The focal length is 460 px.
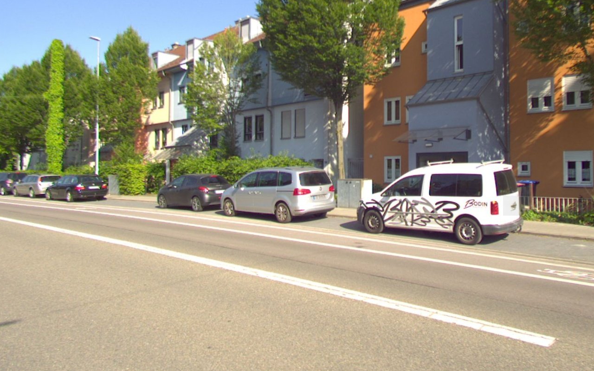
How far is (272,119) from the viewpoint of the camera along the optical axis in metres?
26.7

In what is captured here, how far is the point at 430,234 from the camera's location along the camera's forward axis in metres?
11.1

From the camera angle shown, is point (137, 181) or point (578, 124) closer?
point (578, 124)

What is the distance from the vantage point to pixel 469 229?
10379mm

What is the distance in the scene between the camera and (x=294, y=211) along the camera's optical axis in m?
14.3

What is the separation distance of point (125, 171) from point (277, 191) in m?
18.4

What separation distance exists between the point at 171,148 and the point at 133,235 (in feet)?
63.1

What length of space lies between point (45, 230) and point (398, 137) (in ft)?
47.5

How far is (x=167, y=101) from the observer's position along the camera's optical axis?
35125 millimetres

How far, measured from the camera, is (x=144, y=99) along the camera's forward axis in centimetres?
3194

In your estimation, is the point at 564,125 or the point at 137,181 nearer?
the point at 564,125

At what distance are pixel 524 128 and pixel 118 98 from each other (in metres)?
25.1

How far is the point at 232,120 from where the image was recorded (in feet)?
96.8

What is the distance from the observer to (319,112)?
23903 millimetres

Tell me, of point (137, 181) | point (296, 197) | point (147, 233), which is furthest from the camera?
point (137, 181)

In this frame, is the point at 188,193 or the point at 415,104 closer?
the point at 415,104

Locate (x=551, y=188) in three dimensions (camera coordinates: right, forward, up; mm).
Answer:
(9326, 16372, -108)

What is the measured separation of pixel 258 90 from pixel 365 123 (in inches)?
231

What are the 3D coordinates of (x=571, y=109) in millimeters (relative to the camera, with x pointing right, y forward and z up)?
(9898, 15870, 2657)

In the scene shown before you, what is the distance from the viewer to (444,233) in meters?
10.8

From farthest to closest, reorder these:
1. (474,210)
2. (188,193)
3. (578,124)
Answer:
1. (188,193)
2. (578,124)
3. (474,210)

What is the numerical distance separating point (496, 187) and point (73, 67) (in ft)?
127

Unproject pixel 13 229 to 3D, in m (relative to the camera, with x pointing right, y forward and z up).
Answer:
(-7.57, 13.14, -1.13)
